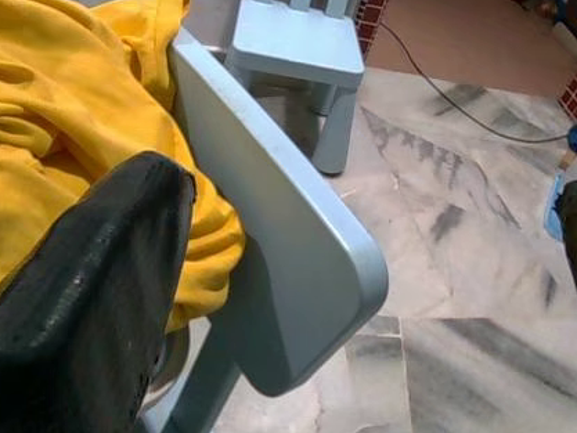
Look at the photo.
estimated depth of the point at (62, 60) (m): 0.39
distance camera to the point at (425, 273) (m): 1.21
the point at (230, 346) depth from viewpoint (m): 0.50
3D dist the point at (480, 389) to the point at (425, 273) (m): 0.26
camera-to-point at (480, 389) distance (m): 1.06
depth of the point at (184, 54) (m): 0.47
